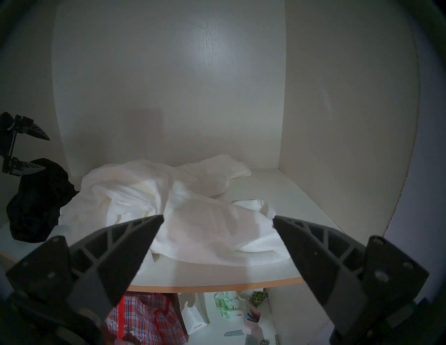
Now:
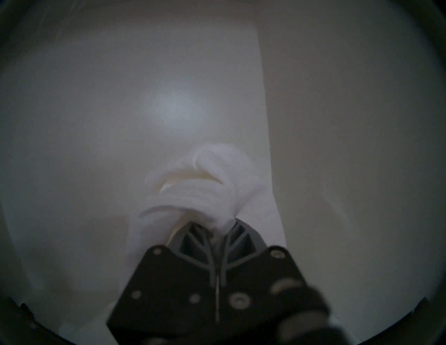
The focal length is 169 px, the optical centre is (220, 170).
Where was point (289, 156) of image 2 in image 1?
[298, 67]
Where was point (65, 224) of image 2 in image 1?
[114, 112]
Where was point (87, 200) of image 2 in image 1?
[133, 93]
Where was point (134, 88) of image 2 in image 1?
[175, 7]
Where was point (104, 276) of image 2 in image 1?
[140, 157]
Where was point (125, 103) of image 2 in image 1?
[168, 18]
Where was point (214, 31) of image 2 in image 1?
out of view
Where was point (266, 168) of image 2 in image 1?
[280, 82]
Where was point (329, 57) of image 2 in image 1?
out of view
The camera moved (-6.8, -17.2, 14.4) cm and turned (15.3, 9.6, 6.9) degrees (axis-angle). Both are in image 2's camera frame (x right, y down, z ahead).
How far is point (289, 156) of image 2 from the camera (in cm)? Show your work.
Match in image 1: (298, 67)
Lens distortion: too large to triangulate
Depth: about 47.0 cm
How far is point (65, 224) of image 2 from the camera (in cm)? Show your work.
Match in image 1: (114, 112)
Lens distortion: too large to triangulate
Depth: about 43.1 cm
